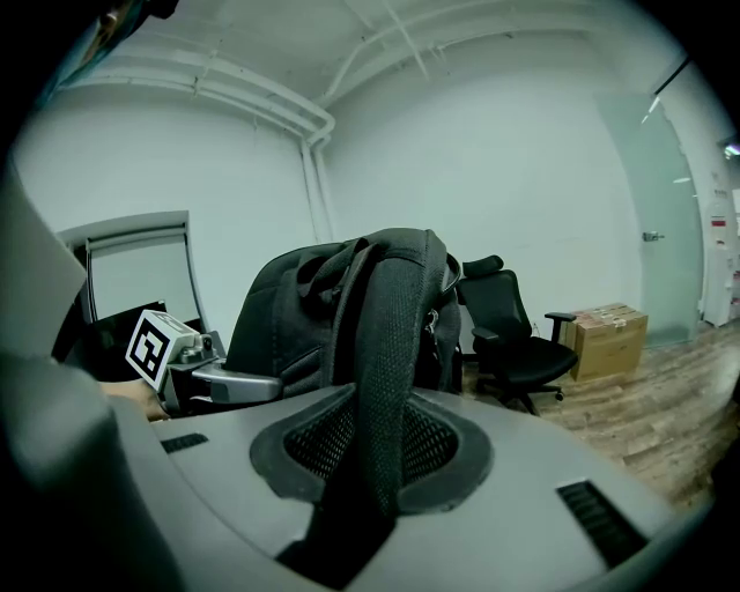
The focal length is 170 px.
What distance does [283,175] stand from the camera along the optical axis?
58.84 inches

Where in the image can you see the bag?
(311, 313)

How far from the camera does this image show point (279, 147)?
4.730ft

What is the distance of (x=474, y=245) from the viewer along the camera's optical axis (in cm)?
139.7

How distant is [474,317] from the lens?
1.292m

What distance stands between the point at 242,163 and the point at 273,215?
23.57 inches

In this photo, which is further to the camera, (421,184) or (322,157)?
(322,157)

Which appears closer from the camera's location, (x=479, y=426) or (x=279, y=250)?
(x=479, y=426)

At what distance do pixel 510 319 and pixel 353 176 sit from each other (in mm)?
2142

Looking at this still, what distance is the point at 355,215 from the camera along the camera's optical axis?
6.033 feet

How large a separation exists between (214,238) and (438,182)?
1.952 meters

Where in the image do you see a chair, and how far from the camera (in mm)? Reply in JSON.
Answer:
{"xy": [515, 341], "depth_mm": 1124}

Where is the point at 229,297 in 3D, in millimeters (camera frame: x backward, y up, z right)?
(-1052, -7, -1020)

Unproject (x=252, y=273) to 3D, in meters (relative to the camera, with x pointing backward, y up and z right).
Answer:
(-1.213, 0.183, -0.935)

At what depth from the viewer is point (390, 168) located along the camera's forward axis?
1589 mm

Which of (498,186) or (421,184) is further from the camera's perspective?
(421,184)

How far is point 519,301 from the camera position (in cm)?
118.2

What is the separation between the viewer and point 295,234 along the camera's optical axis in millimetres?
1560

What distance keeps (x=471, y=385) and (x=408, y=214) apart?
1.766 metres
